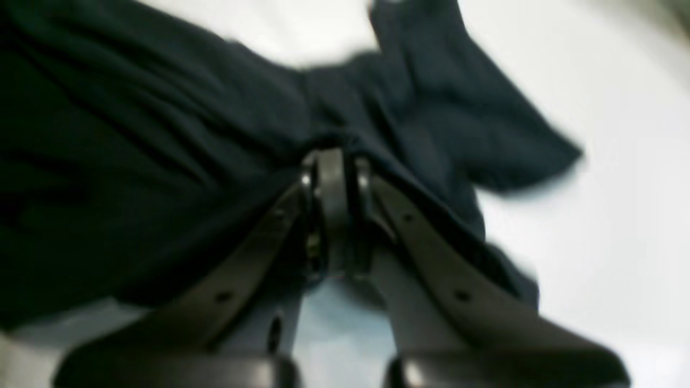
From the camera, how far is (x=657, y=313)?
0.760 feet

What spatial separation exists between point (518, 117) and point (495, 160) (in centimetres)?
5.0

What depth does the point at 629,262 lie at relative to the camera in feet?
0.794

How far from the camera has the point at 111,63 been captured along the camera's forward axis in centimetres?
25.2

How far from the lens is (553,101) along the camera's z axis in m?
0.279

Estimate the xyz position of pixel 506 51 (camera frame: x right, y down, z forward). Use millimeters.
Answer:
(159, -142, 291)

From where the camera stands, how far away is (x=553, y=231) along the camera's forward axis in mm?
244

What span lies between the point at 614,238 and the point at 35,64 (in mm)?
521

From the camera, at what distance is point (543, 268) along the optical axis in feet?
0.772

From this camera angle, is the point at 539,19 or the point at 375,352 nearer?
the point at 375,352

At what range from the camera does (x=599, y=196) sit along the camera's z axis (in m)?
0.256

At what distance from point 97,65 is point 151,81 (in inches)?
2.03

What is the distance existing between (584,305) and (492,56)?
0.768 ft

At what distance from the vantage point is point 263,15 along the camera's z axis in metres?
0.279

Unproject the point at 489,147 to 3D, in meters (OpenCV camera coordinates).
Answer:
(0.122, -0.040, 0.251)

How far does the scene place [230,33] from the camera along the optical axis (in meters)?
0.271

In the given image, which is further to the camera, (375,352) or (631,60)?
(631,60)

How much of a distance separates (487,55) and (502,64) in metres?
0.017

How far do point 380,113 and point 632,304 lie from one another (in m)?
0.253

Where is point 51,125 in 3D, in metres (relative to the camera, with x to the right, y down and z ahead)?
(-0.230, -0.054, 0.227)
